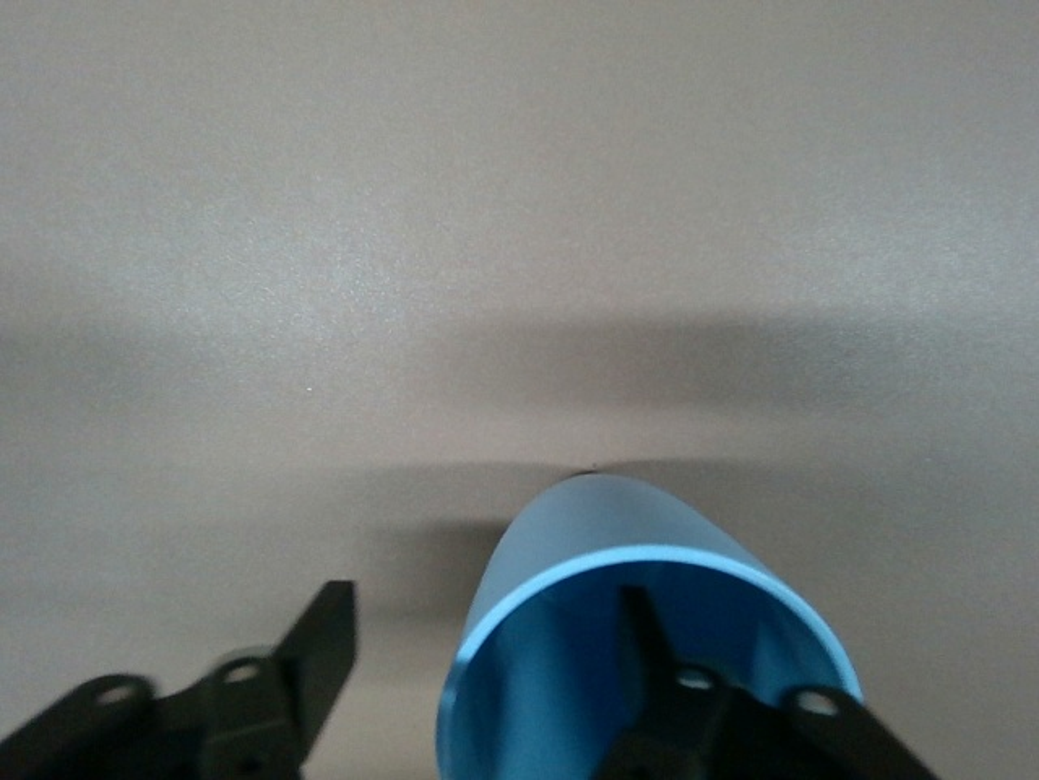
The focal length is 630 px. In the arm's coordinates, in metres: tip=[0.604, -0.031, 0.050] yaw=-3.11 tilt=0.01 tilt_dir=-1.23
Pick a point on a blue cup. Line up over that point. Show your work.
Blue cup: at (536, 707)
Spot straight below the gripper: (485, 635)
Offset right in the picture ≈ 0.013 m
Offset up in the picture ≈ -0.023 m
Picture right, in the arm's axes = (cos(yaw), sin(yaw)) = (cos(-3.11), sin(-3.11)) = (-1.000, -0.032)
Picture up, in the arm's axes = (-sin(yaw), cos(yaw)) = (0.032, -1.000)
Move = offset right × picture right + offset up × picture up = 0.013 × (-1.000, -0.032) + (-0.023) × (0.032, -1.000) = (-0.014, 0.023) m
Target = tip + move = (0.604, -0.031) + (-0.014, 0.023) = (0.590, -0.008) m
Length of the move = √((-0.014)² + 0.023²) = 0.027 m
Already lined up (within 0.02 m)? 0.027 ≥ 0.02, so no
